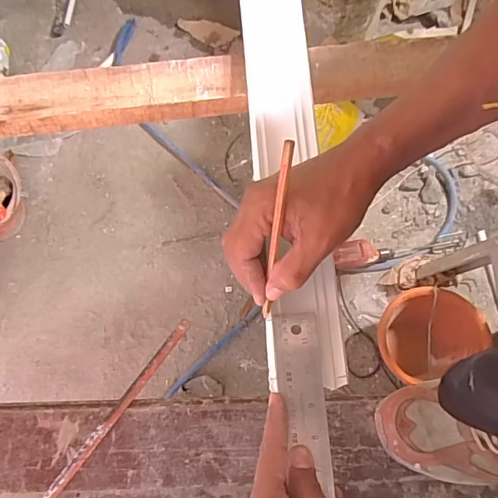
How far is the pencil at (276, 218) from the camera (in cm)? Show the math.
Edges: (290, 139), (263, 315)
True size across the view ≈ 13.4 cm
Size in the image = √((290 − 263)² + (315 − 139)²) = 178 px
Focal length ≈ 440 px
Depth = focal length × true size / size in the image = 440 × 13.4 / 178 = 33.1 cm
